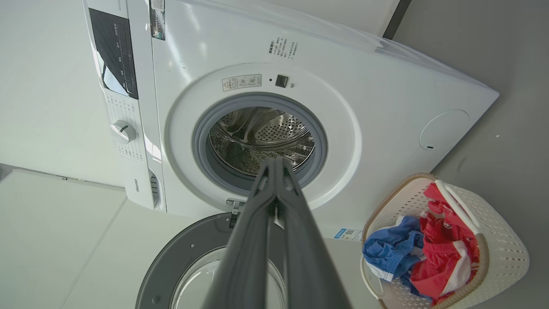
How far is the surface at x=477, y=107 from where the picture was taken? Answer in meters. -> about 0.45 m
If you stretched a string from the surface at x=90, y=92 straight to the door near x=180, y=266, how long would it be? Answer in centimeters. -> about 100 cm
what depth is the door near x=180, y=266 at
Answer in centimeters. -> about 55 cm
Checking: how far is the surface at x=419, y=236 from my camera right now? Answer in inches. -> about 20 in
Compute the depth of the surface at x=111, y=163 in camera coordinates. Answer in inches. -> about 51 in
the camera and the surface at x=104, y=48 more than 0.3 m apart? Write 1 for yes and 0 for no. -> 1
